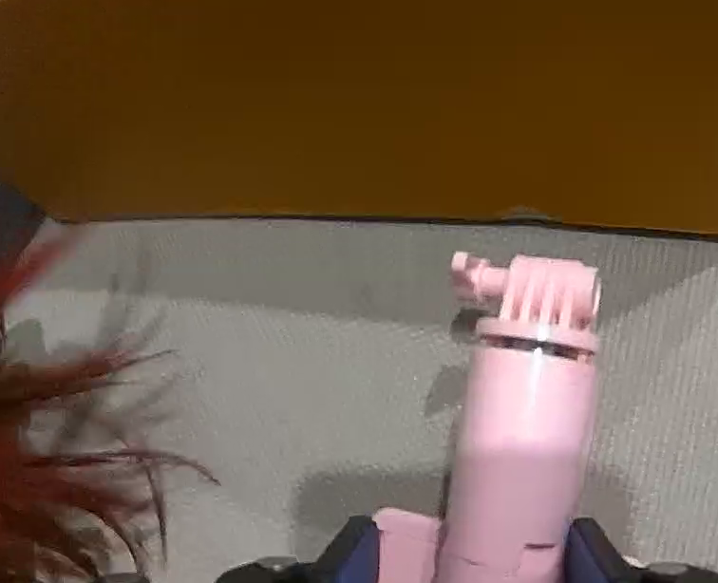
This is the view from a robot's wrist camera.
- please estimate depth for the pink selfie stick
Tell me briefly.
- Somewhere near 12.9 cm.
